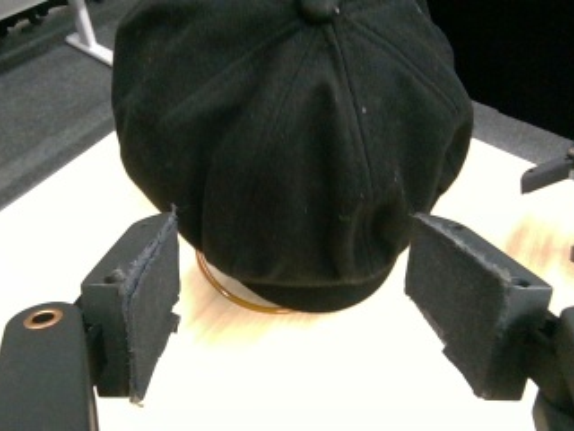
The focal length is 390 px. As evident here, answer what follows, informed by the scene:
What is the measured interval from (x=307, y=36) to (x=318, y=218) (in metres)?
0.086

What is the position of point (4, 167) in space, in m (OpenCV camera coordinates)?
(-0.945, -0.159, 1.231)

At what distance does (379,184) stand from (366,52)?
0.060 meters

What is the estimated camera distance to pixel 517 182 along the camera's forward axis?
1.575 feet

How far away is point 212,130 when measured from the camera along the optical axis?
18.9cm

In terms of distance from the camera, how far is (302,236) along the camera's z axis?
0.205 metres

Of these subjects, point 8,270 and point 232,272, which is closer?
point 232,272

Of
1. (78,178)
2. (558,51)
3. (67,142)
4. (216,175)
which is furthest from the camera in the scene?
(67,142)

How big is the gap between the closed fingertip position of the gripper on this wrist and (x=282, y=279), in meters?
0.119

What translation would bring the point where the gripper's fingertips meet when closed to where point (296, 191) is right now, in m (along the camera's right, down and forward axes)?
(0.003, -0.019, 0.079)

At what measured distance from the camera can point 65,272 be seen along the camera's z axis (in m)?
0.350

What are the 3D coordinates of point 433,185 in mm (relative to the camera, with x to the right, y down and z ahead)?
(78, -16, 214)

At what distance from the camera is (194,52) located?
18.2cm

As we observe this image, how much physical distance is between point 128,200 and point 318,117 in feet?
0.963

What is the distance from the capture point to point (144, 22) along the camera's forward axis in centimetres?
20.0

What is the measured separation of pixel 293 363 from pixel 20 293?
25.0 centimetres

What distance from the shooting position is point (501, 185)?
47.5 cm

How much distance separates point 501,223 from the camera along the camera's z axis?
441 millimetres

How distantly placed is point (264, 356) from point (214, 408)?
5.6cm

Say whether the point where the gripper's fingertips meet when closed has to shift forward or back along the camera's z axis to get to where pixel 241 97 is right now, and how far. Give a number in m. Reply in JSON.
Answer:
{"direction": "forward", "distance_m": 0.068}

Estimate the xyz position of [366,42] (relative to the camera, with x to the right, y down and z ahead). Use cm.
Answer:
(3.5, -7.7, 17.6)

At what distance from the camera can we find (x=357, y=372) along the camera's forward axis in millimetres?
327

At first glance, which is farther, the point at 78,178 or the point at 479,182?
the point at 479,182

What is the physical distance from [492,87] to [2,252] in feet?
4.726

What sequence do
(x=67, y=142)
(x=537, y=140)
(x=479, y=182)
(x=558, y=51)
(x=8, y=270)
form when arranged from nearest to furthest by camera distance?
(x=8, y=270) → (x=479, y=182) → (x=558, y=51) → (x=67, y=142) → (x=537, y=140)

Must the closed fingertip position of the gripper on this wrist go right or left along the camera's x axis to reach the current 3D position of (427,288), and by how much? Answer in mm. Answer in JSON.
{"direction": "right", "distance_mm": 31}

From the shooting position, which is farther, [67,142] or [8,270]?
[67,142]
